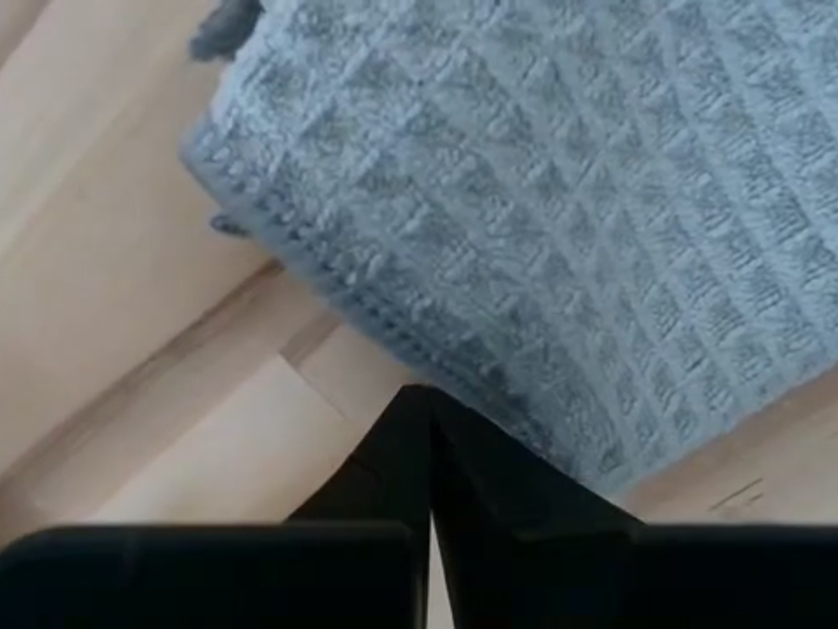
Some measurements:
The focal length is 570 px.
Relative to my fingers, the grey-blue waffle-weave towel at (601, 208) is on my right.
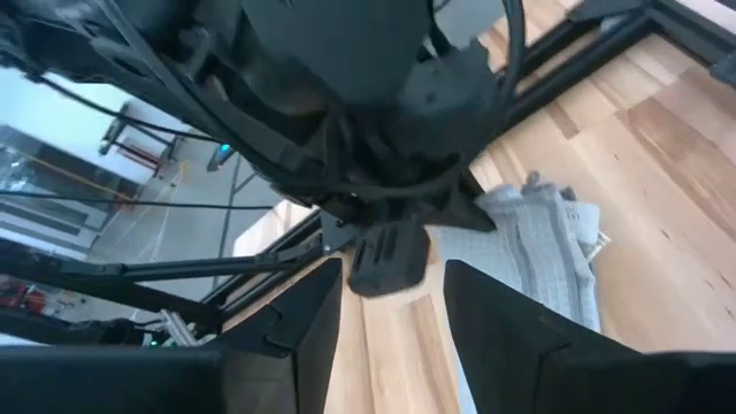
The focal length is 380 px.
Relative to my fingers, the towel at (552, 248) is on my right.
